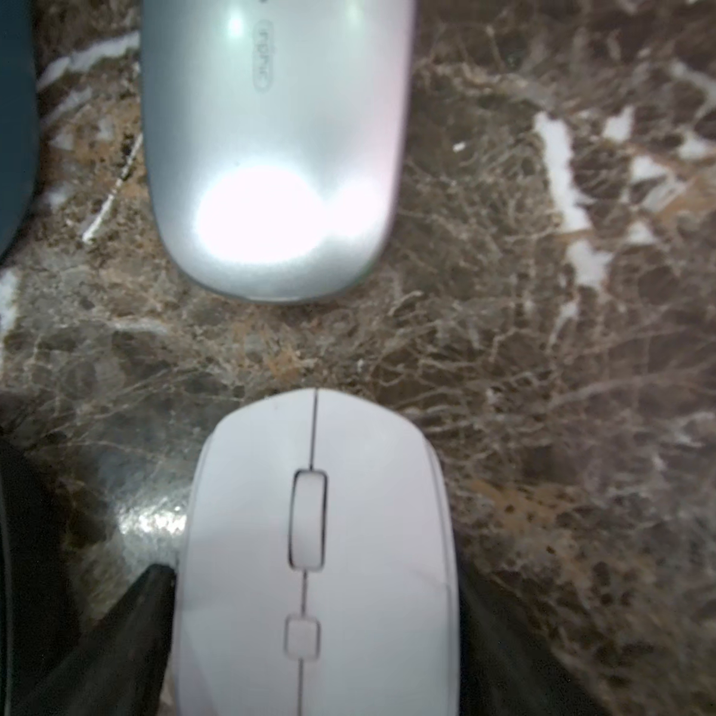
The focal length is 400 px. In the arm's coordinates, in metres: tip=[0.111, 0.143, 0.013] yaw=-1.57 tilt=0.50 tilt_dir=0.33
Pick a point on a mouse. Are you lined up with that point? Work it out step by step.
Mouse: pixel (273, 83)
Spot straight below the gripper: (311, 570)
Offset right in the image: about -0.003 m
Offset up in the image: about 0.101 m
Image right, in the arm's axes = (cos(yaw), sin(yaw)) = (cos(-1.57), sin(-1.57)) = (0.001, -1.000)
Image up, in the arm's axes = (-sin(yaw), cos(yaw)) = (1.000, 0.001)
Move = offset right * image right + offset up * image up = -0.003 * (0.001, -1.000) + 0.101 * (1.000, 0.001) = (0.101, 0.003) m
Target = tip + move = (0.111, 0.143) + (0.101, 0.003) = (0.212, 0.146) m
Length of the move = sqrt(0.101^2 + 0.003^2) = 0.101 m
Lined up (within 0.02 m)? 0.101 >= 0.02, so no
